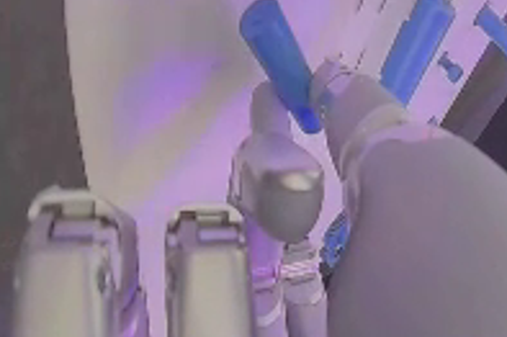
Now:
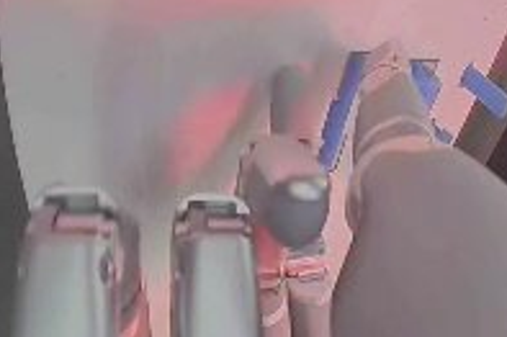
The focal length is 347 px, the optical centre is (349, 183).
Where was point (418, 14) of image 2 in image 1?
out of view
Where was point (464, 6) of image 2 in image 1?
out of view
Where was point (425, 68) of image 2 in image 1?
out of view
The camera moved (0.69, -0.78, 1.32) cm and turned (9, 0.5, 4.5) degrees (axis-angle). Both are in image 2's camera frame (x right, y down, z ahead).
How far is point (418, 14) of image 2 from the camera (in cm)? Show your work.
Match in image 1: out of view, so can't triangulate
Depth ~ 17.7 cm
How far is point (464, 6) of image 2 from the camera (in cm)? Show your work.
Match in image 1: out of view, so can't triangulate
Depth ~ 21.5 cm
